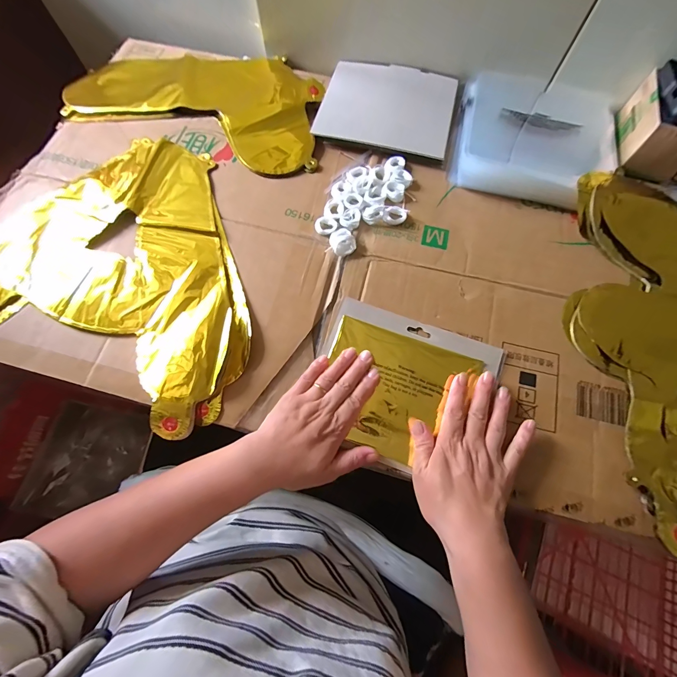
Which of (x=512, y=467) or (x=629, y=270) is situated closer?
(x=512, y=467)

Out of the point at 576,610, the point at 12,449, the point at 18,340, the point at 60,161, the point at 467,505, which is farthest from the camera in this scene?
the point at 12,449

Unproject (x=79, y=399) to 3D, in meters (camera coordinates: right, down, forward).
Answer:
(-0.612, 0.145, 0.777)

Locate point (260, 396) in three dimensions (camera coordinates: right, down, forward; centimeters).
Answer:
(-8.8, 6.5, 36.9)

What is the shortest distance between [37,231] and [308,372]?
1.340 feet

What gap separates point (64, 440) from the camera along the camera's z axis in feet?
2.468

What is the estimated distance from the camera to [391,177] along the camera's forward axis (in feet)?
1.517

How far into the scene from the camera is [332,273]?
418mm

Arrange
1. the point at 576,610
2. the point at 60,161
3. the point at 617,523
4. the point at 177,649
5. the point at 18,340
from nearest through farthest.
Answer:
the point at 177,649 → the point at 617,523 → the point at 18,340 → the point at 60,161 → the point at 576,610

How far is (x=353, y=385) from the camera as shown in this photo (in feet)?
1.169

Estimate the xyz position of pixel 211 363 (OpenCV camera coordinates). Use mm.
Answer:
(-142, 28, 367)

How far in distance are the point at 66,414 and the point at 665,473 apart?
3.482ft

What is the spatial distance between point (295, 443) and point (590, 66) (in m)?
0.720

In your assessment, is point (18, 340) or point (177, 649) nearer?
point (177, 649)

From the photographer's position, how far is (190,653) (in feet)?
0.665

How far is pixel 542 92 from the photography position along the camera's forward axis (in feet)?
1.745

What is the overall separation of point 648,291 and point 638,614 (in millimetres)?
669

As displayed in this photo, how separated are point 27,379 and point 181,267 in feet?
2.163

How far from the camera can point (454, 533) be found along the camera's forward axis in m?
0.293

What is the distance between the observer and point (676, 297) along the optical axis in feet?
1.311

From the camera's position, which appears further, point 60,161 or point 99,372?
point 60,161

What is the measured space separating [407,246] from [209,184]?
290mm

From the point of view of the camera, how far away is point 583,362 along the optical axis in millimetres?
377
